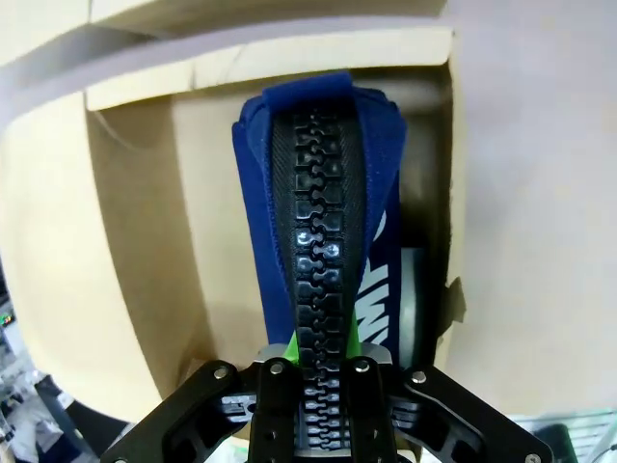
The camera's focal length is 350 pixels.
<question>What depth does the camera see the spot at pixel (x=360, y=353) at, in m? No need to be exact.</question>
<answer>0.11</answer>
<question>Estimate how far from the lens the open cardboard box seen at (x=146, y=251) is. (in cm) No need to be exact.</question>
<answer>22</answer>
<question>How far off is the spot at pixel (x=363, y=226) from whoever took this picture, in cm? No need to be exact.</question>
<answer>10</answer>
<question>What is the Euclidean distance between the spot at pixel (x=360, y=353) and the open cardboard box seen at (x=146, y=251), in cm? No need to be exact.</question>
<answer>17</answer>
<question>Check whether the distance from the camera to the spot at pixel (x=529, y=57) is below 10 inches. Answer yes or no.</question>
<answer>Yes.</answer>
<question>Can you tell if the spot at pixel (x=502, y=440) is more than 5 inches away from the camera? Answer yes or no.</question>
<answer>No.</answer>
